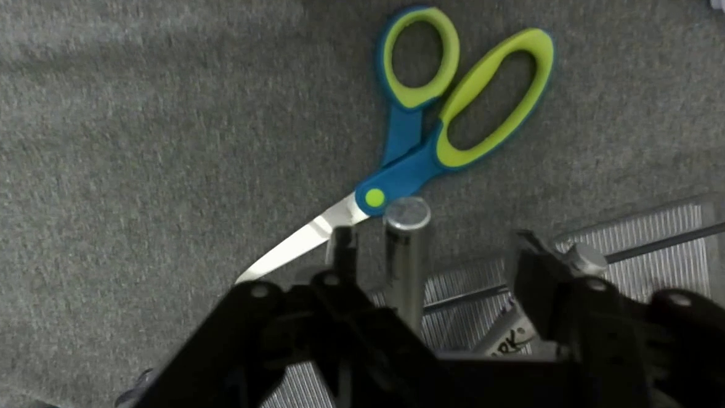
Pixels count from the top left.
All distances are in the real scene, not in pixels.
Prompt: Compute the norm of the vector from point column 414, row 306 to point column 703, row 263.
Response: 202 millimetres

Prompt: In this picture, how far from the camera is the point @ column 408, row 254?
Response: 149 millimetres

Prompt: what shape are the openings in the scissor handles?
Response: they're rounded ovals, with one longer than the other.

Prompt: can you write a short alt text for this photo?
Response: a pair of blue and green scissors lies on gray fabric near a dark robot gripper.

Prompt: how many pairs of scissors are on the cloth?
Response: there is one pair of scissors.

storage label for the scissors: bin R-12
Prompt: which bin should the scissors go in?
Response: they should go in bin R-12.

Prompt: Measure how far point column 66, row 217 and the point @ column 408, row 254 are from each other.
Response: 202 millimetres

